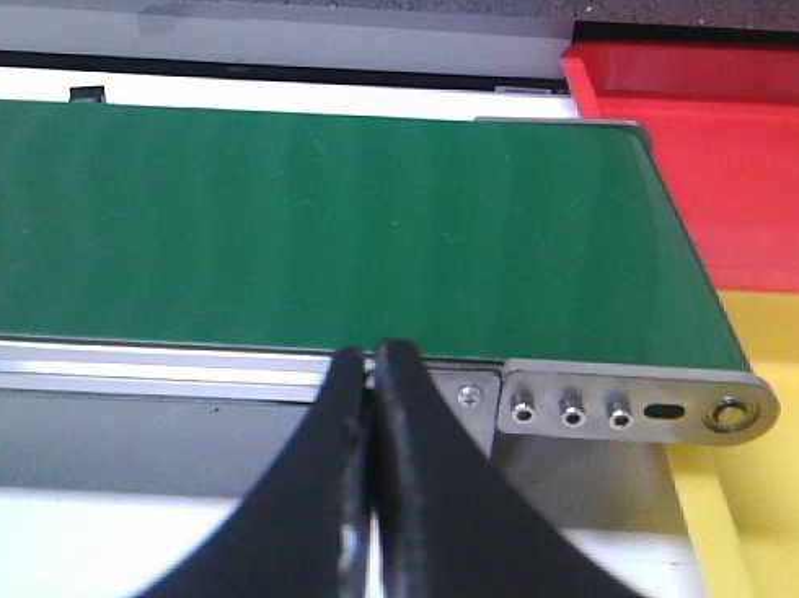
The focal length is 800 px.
**In the gripper's own frame, what is the left/right and up/down move toward the yellow plastic tray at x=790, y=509?**
5.5in to the right, 5.1in down

**Tell me the distance between the camera and the yellow plastic tray.**
10.9in

**Can you confirm the jaws are lined up with the glossy green conveyor belt to within 1.5in?**
no

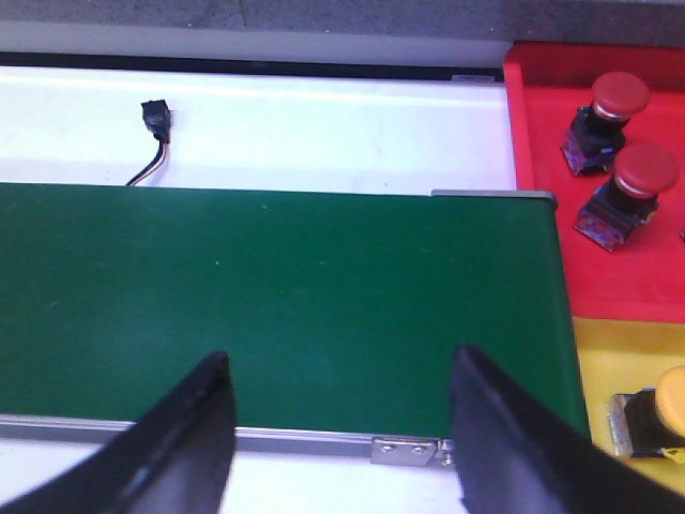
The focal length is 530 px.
**Tell me the distance between the camera and the red tray at x=636, y=283.**
14.7in

**Can you confirm the jaws are lined up with the glossy green conveyor belt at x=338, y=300 to within 1.3in?**
no

